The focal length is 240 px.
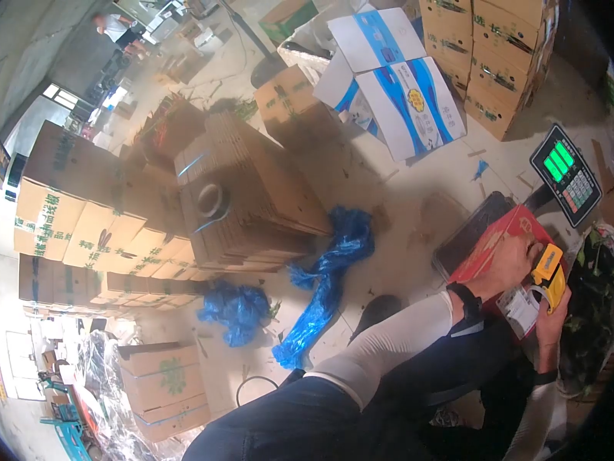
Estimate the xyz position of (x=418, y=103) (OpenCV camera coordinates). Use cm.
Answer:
(43.2, -46.8, 72.7)

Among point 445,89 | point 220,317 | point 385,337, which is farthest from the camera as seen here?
point 220,317

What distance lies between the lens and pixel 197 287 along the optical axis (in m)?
1.055

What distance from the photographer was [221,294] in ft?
3.151

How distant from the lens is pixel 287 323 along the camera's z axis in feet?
2.898

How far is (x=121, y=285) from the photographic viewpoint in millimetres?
655

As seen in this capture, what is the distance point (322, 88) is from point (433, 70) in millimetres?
475

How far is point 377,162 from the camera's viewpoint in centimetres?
85.3

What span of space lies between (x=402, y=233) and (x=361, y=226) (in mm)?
153

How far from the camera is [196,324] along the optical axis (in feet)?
3.534

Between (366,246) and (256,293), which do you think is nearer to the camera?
(366,246)

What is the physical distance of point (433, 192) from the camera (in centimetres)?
76.0

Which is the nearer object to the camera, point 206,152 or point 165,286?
point 206,152

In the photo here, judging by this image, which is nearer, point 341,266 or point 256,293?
point 341,266

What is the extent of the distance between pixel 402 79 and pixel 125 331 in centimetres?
230.5

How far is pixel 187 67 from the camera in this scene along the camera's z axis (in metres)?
1.704

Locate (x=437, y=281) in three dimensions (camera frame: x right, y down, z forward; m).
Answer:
(0.448, 0.177, 0.709)

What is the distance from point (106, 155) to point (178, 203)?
0.299 metres

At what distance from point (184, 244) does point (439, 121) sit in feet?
3.321

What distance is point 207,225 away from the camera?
618 mm

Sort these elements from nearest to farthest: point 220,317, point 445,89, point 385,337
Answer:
point 385,337
point 445,89
point 220,317

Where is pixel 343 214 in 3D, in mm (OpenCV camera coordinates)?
(133, -59, 860)

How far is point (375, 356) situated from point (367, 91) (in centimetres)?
79.9
